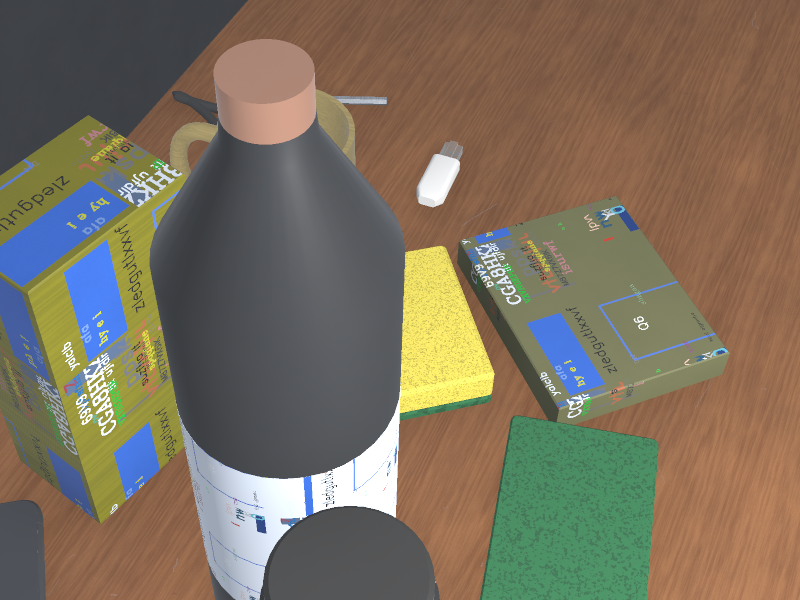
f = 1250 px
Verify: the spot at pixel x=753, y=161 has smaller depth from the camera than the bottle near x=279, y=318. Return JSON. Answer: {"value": false}
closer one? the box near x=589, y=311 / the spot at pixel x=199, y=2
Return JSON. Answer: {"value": "box near x=589, y=311"}
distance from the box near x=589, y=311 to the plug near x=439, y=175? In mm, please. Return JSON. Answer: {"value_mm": 141}
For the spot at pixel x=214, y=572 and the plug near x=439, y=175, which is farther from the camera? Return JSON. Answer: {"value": "plug near x=439, y=175"}
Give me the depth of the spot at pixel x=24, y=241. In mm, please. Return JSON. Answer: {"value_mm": 506}
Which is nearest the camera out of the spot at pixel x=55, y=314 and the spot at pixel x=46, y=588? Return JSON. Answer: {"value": "spot at pixel x=55, y=314"}
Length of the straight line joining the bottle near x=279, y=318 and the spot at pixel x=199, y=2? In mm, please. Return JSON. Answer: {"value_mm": 1238}
